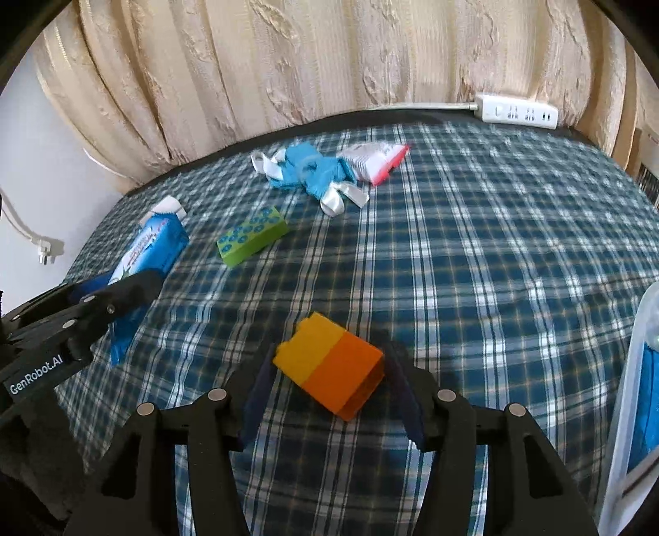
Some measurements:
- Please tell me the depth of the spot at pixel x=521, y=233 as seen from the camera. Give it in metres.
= 0.152
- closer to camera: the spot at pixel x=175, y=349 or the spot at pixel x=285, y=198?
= spot at pixel x=175, y=349
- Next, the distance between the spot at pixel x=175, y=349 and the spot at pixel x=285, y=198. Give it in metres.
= 0.175
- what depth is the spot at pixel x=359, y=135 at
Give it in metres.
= 0.318
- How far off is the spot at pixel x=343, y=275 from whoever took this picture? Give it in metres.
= 0.167
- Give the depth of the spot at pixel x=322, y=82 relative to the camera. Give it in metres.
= 0.330
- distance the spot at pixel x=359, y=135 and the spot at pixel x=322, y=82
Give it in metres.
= 0.135
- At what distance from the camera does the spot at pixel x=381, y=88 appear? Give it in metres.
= 0.326
